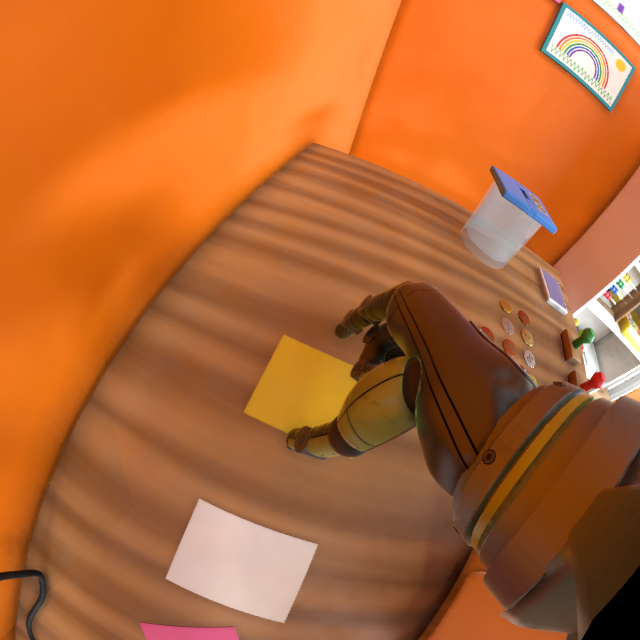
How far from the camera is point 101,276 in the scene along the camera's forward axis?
0.150 m

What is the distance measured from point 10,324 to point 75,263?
0.058m

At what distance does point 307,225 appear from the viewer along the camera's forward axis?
0.319m

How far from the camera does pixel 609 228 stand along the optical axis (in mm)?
577

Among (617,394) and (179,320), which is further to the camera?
(617,394)

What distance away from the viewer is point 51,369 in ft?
0.396

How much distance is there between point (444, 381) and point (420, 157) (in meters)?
1.049

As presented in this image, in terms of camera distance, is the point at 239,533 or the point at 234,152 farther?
the point at 234,152

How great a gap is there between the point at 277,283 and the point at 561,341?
453 millimetres

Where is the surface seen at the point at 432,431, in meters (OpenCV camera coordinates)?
(0.034, 0.033, 0.073)

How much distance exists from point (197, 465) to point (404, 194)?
471 millimetres

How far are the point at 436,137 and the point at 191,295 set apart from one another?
97.8cm

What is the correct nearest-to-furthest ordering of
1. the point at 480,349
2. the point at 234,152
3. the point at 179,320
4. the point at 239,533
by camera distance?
the point at 480,349 → the point at 239,533 → the point at 179,320 → the point at 234,152

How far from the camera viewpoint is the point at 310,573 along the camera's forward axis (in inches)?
5.42

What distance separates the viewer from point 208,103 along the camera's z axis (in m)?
0.164

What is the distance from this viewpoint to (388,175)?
45.0 centimetres

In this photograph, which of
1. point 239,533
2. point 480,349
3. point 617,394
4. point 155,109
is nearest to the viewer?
point 480,349

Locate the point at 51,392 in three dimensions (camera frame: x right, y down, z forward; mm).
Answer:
(-189, 51, 123)

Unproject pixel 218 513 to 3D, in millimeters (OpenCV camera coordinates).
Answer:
(-70, 134, 149)

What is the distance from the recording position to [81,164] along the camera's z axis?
0.306ft

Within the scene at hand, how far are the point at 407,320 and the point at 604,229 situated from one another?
121.2cm

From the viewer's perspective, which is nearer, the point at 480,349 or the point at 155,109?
the point at 480,349

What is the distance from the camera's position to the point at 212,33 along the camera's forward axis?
0.111m
